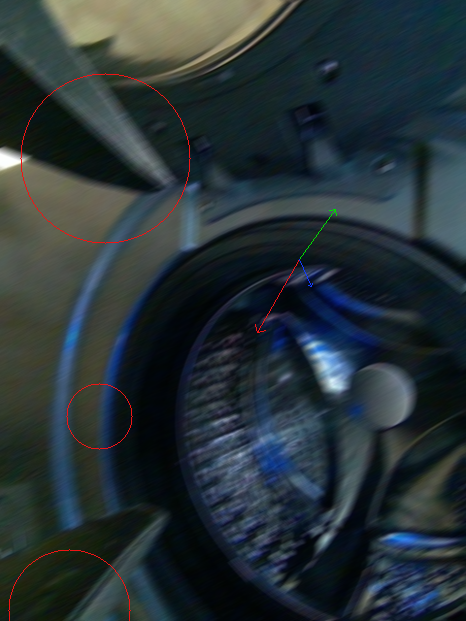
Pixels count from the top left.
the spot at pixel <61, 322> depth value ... 434 millimeters
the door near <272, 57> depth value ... 198 millimeters
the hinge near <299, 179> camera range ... 284 millimeters
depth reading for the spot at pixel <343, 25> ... 180 millimeters
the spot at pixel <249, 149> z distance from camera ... 262 millimeters
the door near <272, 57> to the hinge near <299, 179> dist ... 97 millimeters
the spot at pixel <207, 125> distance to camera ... 252 millimeters
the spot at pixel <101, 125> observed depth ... 71 millimeters
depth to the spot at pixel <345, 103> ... 215 millimeters
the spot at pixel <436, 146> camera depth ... 231 millimeters
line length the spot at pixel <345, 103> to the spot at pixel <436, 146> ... 65 millimeters
